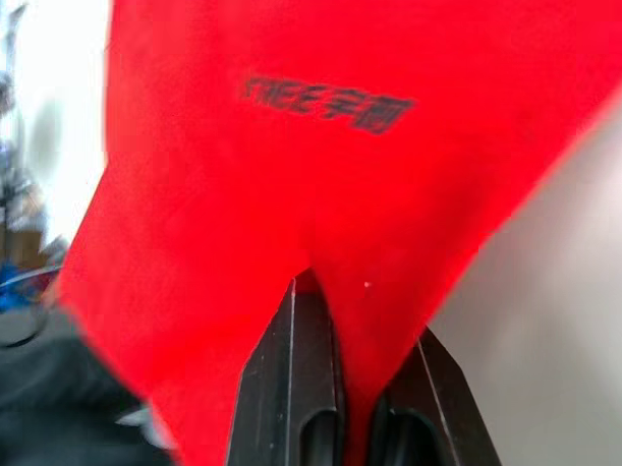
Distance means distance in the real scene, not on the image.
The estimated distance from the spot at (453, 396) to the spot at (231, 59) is 116 millimetres.
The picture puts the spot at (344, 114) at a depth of 92 millimetres.
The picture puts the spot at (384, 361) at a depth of 63 millimetres.
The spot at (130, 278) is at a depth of 143 millimetres.
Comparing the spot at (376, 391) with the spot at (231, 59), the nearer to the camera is the spot at (376, 391).
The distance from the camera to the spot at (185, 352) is 122 millimetres.
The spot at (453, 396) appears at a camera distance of 60 millimetres.
